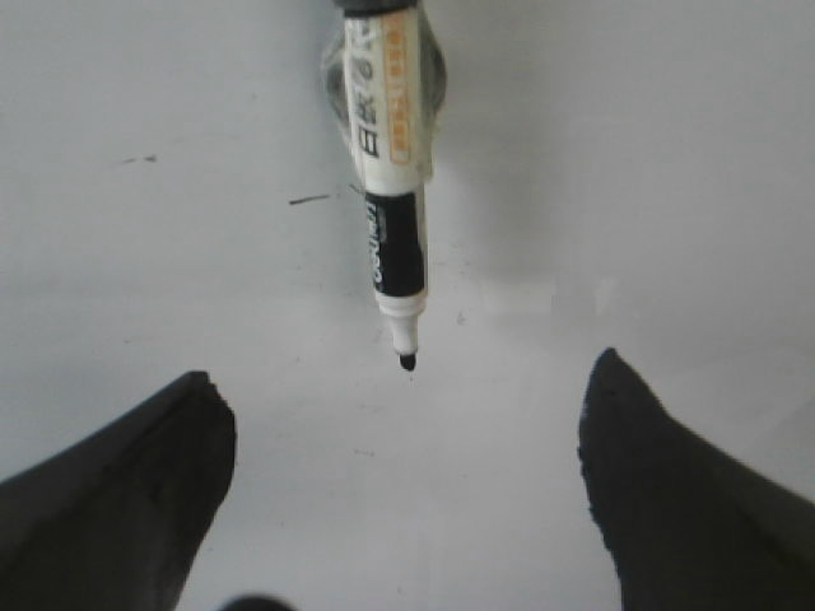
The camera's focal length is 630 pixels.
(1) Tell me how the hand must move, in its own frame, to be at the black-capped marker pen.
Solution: 0.3 cm to the left, 6.9 cm up and 4.0 cm forward in the gripper frame.
